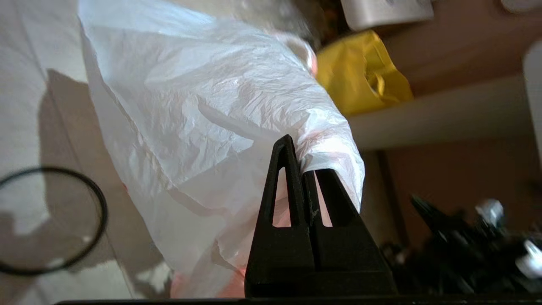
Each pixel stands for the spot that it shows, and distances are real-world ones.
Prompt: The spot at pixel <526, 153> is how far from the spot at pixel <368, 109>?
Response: Approx. 51.9 centimetres.

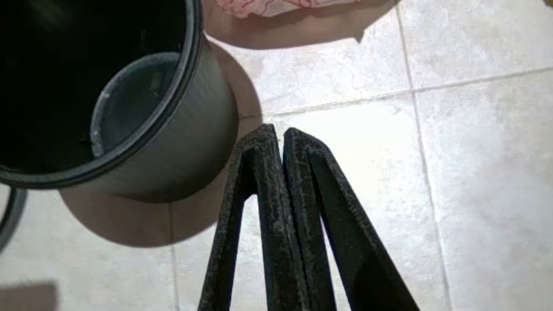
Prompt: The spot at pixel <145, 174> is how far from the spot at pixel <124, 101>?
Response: Approx. 24.3 centimetres.

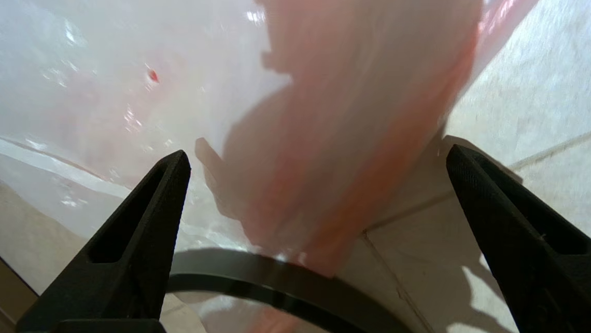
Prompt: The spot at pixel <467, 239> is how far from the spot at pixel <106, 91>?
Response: Approx. 21.6 centimetres.

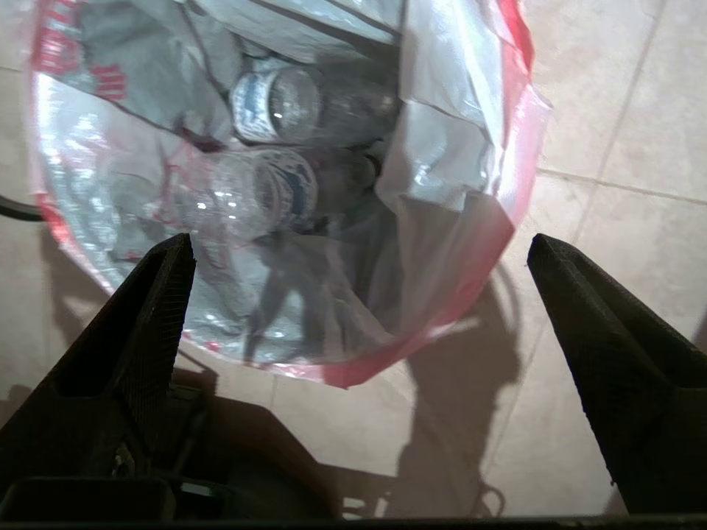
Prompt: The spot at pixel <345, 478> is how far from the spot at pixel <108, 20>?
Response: Approx. 62.0 centimetres.

